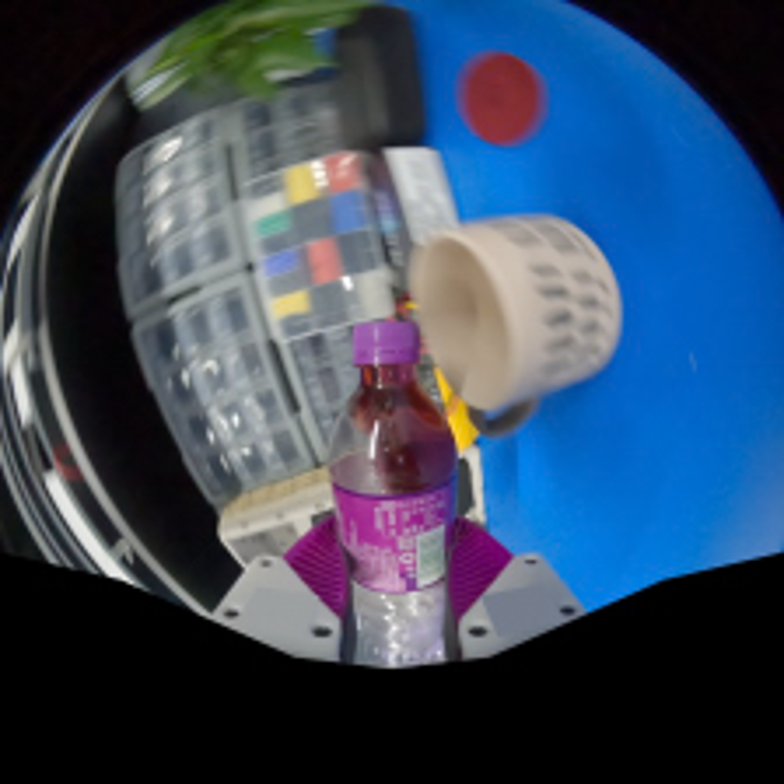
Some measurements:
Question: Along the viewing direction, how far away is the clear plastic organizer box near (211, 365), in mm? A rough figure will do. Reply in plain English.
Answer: It's 329 mm away.

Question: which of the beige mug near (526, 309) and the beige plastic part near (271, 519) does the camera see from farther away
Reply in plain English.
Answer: Looks like the beige plastic part.

